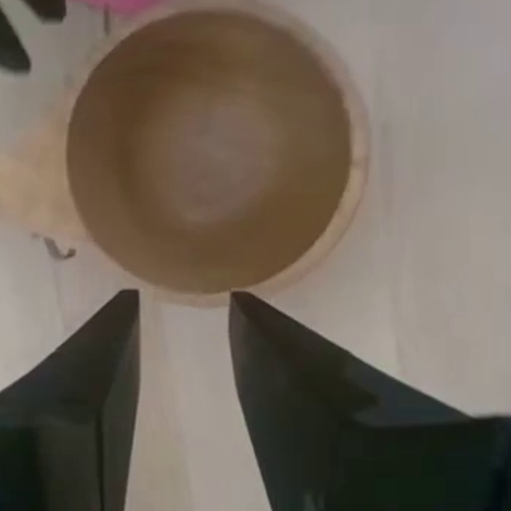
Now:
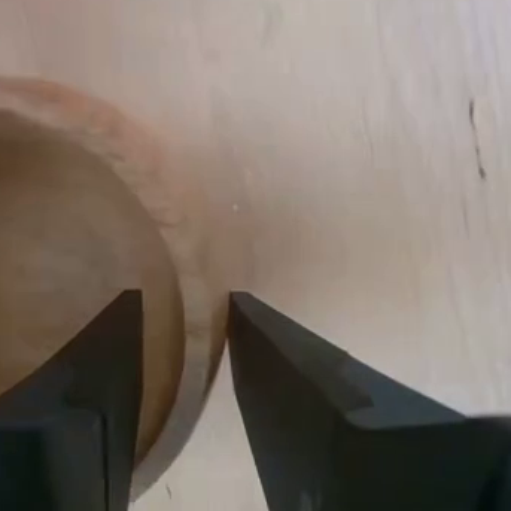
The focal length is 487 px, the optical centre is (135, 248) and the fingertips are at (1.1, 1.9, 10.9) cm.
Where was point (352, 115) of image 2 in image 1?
[505, 70]
